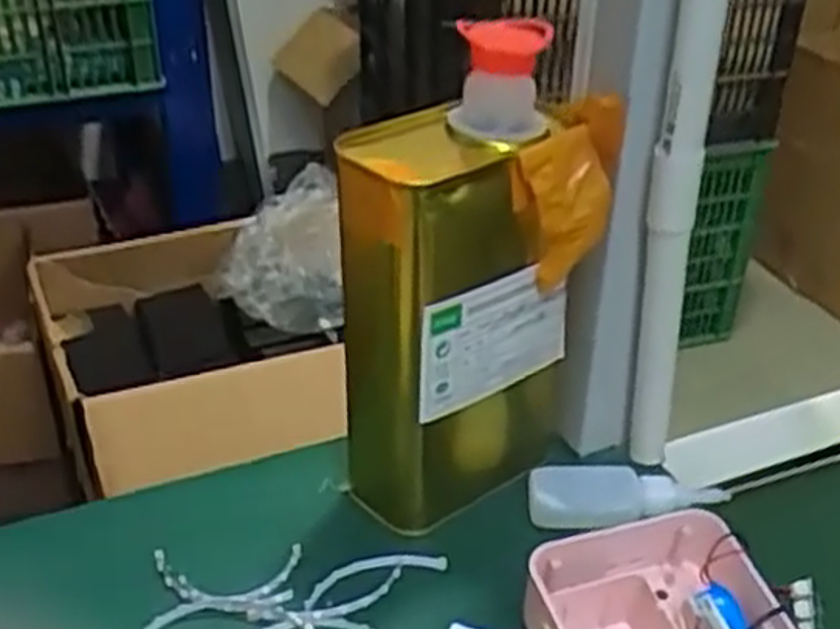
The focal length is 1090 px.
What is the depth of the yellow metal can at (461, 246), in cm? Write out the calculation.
Edges: (468, 23), (488, 492)
Physical size ≈ 23.7 cm
Size in pixels = √((488 − 468)² + (492 − 23)²) = 469 px
Depth = focal length × physical size / size in pixels = 1090 × 23.7 / 469 = 55.1 cm
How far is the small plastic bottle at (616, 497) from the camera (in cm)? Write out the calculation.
Edges: (527, 498), (729, 493)
Physical size ≈ 10.9 cm
Size in pixels = √((729 − 527)² + (498 − 493)²) = 202 px
Depth = focal length × physical size / size in pixels = 1090 × 10.9 / 202 = 58.8 cm
